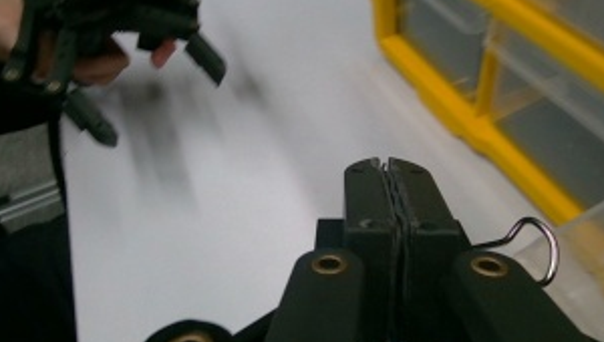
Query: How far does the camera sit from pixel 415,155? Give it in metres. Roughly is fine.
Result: 0.32 metres
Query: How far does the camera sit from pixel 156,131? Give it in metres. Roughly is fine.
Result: 0.38 metres
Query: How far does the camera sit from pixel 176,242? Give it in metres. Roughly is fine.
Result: 0.31 metres
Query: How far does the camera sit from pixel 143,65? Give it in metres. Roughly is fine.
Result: 0.45 metres
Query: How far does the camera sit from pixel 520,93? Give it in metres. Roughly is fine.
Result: 0.25 metres
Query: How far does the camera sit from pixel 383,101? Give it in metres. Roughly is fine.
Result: 0.36 metres
